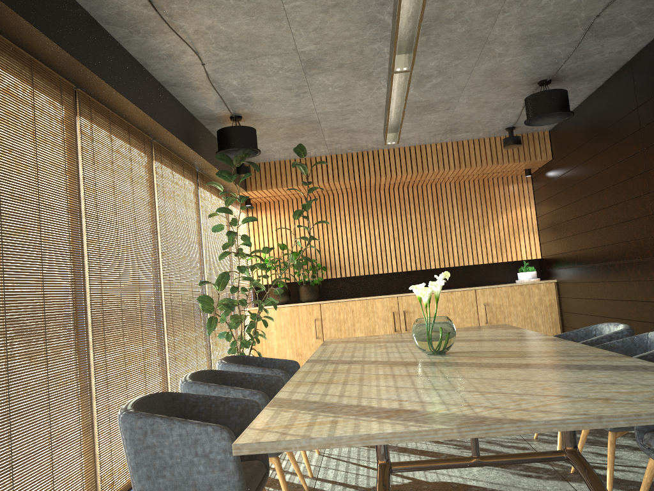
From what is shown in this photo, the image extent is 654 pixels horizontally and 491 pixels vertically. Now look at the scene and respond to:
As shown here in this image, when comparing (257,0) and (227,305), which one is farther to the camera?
(227,305)

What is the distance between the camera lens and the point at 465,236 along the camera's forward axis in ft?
31.5

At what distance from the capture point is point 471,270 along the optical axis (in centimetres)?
971

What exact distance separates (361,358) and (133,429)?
1.70m

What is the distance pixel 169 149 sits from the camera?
6.01 meters

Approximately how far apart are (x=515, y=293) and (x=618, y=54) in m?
4.14

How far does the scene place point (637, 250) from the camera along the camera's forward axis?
6.07m

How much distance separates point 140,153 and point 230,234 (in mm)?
1586

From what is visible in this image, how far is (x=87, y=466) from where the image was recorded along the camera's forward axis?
3.81 metres

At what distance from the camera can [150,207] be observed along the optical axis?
212 inches

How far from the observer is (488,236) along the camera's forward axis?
953 cm

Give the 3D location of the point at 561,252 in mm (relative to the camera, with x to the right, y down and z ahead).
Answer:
(3499, 110, 8444)

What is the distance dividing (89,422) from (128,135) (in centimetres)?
248

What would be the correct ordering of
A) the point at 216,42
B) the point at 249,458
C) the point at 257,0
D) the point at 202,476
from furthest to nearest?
the point at 216,42, the point at 257,0, the point at 249,458, the point at 202,476

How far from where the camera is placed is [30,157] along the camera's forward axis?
3510 millimetres

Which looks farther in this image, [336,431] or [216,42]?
[216,42]

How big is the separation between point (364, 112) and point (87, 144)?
348 centimetres

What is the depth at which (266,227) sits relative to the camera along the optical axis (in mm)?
9837

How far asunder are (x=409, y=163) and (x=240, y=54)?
4252 mm

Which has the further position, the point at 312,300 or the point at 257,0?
the point at 312,300

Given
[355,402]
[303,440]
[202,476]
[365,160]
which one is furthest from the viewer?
[365,160]

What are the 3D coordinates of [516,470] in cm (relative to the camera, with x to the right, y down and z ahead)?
(137, 163, 411)

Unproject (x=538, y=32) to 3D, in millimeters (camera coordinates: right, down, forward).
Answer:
(1861, -1867, 4978)
